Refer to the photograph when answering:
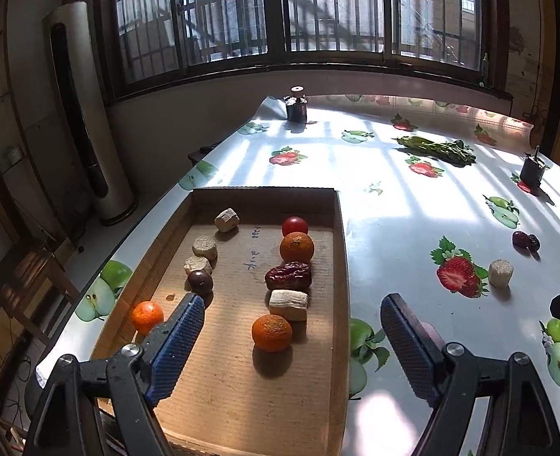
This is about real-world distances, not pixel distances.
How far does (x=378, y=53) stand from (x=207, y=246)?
1.416 meters

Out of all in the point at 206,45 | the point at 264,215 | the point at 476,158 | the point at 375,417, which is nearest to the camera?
the point at 375,417

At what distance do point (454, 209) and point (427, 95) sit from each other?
1114 mm

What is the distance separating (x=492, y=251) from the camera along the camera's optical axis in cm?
24.9

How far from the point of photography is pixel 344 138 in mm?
552

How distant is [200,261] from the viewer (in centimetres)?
26.5

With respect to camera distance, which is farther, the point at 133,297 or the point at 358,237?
the point at 358,237

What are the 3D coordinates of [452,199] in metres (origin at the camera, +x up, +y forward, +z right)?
(0.044, 0.339, 0.273)

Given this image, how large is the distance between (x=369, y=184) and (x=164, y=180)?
1822 mm

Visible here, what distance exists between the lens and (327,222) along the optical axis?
324 millimetres

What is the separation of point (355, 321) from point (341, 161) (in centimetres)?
32.2

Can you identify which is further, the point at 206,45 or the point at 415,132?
the point at 206,45

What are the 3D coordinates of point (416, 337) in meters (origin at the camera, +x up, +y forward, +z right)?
(-0.039, 0.076, 0.048)

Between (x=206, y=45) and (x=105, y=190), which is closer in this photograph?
(x=206, y=45)

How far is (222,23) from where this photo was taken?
3.848 ft

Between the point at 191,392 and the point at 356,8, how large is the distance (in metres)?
1.617

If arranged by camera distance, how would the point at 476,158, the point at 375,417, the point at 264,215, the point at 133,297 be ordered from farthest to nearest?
the point at 476,158 > the point at 264,215 > the point at 133,297 > the point at 375,417

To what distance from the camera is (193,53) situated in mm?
1333

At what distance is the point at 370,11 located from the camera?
37.82 inches

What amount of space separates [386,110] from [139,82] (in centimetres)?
178.4

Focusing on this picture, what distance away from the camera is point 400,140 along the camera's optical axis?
488 mm

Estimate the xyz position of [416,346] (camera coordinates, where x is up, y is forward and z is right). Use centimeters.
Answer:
(-4.1, 7.2, 4.6)

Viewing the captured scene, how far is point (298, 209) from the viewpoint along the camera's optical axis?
0.338 m
